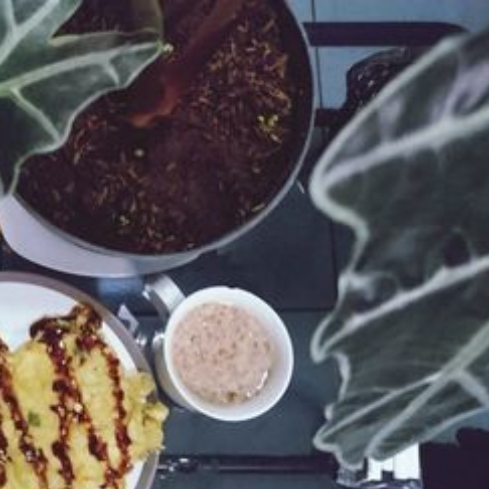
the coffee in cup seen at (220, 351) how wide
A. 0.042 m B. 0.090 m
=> B. 0.090 m
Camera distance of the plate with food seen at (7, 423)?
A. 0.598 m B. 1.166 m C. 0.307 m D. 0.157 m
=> B. 1.166 m
